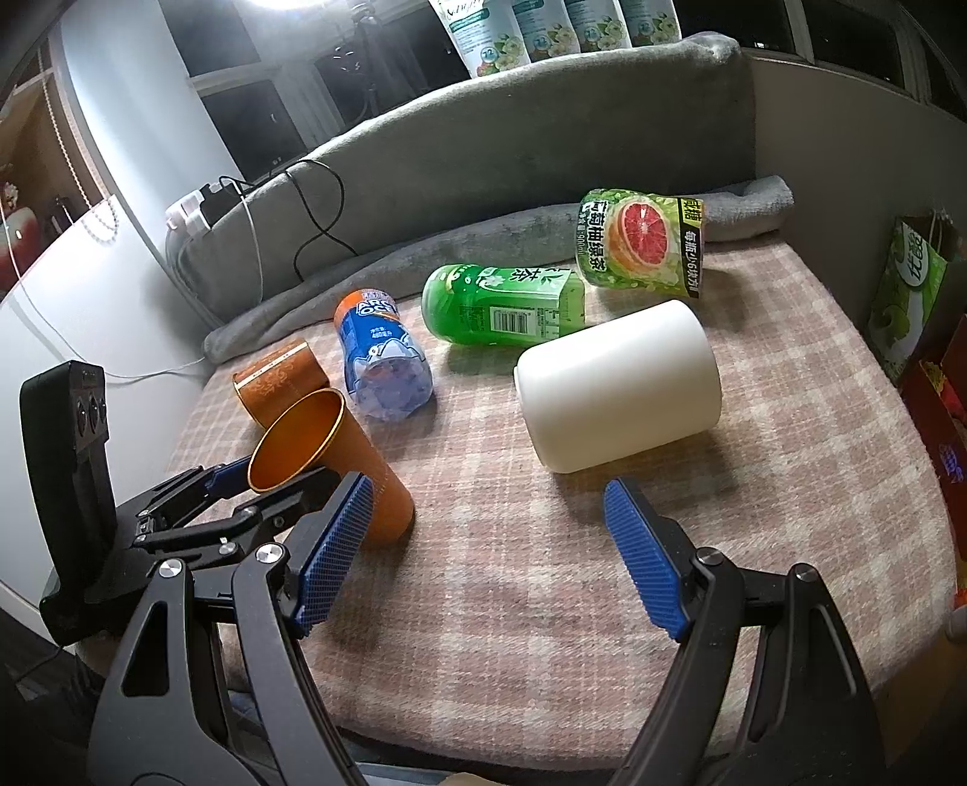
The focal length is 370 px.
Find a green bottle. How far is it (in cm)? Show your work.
Position in the image: (471, 304)
Edges: (502, 343), (504, 269)
Apparent size = sqrt((504 - 502)^2 + (343 - 269)^2) = 74 px
Actual size ≈ 5.5 cm
Distance from the camera = focal length * actual size / apparent size = 370 * 5.5 / 74 = 27.5 cm
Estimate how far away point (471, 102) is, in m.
0.284
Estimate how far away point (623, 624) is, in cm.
13.9
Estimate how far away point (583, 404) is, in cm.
16.4
